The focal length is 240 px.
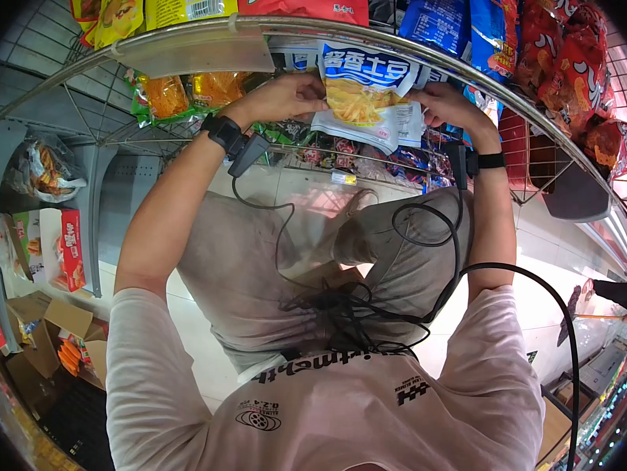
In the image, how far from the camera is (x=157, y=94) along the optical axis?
0.328 m

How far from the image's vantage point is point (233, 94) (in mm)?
362

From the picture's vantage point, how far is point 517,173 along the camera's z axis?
0.418m

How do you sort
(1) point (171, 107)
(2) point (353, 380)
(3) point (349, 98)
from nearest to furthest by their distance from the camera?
(2) point (353, 380)
(3) point (349, 98)
(1) point (171, 107)

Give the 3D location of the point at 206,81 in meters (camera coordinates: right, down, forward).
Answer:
(-0.187, -0.270, 0.331)

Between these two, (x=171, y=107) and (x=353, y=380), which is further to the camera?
(x=171, y=107)

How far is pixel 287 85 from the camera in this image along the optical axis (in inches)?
11.62

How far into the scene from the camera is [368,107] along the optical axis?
1.049 feet

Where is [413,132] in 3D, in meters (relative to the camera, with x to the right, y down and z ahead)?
(0.186, -0.191, 0.391)

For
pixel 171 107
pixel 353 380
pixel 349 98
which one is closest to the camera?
pixel 353 380

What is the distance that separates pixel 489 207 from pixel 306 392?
35.4cm

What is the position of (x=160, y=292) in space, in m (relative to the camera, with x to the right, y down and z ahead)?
(-0.203, 0.075, 0.268)

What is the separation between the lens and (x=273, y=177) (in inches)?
33.34

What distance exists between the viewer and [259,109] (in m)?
0.289

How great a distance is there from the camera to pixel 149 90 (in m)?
0.322

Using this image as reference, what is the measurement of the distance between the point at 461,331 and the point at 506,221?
6.83 inches

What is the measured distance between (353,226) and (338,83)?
0.438 metres

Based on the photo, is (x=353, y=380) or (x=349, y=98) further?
(x=349, y=98)

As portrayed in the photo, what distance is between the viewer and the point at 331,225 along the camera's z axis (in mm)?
874

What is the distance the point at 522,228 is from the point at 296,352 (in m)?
1.253

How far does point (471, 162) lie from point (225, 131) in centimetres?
33.7

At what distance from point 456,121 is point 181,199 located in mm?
386

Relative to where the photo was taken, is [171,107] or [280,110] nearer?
[280,110]
